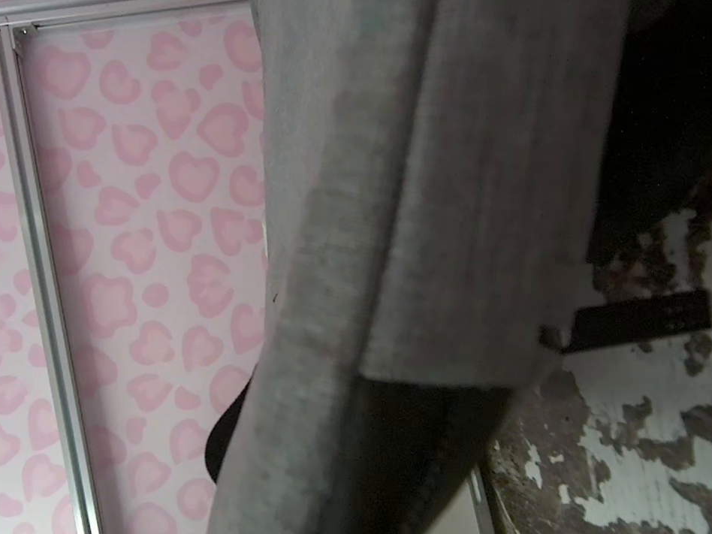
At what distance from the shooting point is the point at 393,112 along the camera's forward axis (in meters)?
0.07

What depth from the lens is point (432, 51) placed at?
0.219 ft

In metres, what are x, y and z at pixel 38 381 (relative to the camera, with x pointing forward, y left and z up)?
(0.652, 0.451, -0.150)

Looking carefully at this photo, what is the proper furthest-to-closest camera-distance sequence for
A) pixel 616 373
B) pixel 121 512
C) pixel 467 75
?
pixel 121 512 → pixel 616 373 → pixel 467 75

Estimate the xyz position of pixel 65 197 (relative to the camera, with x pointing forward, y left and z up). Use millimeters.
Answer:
(677, 413, 92)

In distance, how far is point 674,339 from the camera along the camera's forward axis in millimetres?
187

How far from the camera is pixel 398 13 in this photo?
0.07 meters

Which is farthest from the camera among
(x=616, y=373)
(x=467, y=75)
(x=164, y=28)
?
(x=164, y=28)

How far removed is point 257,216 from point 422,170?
0.69 meters

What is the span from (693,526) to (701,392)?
47 mm

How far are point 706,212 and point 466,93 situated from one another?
137 millimetres

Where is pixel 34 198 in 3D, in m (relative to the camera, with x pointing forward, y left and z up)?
(0.636, 0.435, 0.087)

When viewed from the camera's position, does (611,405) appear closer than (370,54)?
No

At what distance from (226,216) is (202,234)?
0.141ft

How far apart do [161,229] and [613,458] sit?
0.64 m

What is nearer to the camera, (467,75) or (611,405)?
(467,75)

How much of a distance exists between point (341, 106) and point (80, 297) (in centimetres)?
72.4

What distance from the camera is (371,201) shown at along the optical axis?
69mm

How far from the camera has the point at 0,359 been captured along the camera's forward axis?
2.104ft

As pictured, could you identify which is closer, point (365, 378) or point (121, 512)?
point (365, 378)

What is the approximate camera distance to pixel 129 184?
0.70 metres

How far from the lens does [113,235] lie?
0.69 meters

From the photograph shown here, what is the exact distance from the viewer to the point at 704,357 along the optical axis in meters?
0.18
